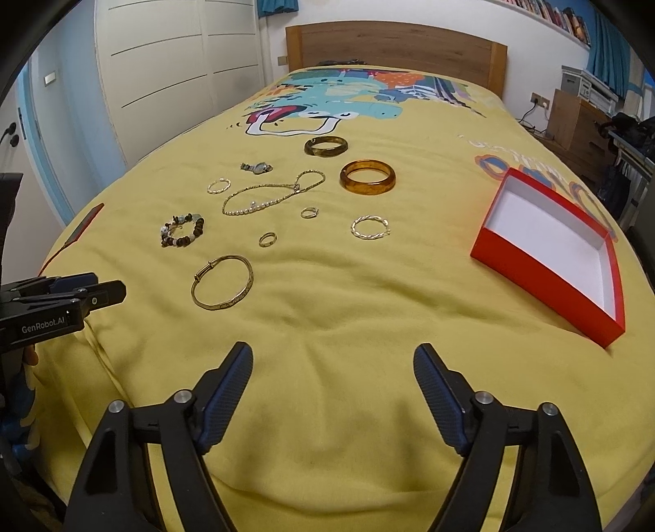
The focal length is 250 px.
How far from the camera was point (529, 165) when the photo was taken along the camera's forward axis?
383 millimetres

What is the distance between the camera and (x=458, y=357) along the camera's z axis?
0.525ft

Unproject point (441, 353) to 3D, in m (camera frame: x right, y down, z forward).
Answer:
(0.078, 0.053, 0.164)

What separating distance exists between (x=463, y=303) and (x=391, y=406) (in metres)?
0.106

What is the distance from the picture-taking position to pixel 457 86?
94.9 cm

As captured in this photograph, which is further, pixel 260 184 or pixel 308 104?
pixel 308 104

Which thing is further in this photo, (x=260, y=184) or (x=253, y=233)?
(x=260, y=184)

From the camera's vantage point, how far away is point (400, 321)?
18.4cm

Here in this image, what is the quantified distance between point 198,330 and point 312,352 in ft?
0.337

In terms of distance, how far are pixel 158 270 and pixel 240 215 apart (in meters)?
0.124

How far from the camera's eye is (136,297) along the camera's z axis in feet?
0.731

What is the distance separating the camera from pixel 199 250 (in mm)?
264

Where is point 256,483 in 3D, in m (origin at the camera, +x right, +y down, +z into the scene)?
(-0.048, 0.126, 0.112)

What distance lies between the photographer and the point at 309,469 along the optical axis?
12.0 cm

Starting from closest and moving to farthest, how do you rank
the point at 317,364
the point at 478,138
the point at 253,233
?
the point at 317,364
the point at 253,233
the point at 478,138

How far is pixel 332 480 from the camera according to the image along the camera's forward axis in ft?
0.375

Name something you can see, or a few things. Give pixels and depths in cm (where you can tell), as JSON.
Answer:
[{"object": "silver wristwatch", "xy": [257, 167], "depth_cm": 37.6}, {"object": "dark olive bangle", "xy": [325, 146]}, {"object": "twisted silver hoop", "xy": [369, 227]}, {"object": "yellow printed bedspread", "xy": [327, 311], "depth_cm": 19.6}, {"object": "pearl-and-gold-chain necklace", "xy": [258, 207]}, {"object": "translucent amber bangle", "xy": [367, 177]}]

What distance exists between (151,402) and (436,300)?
250 millimetres
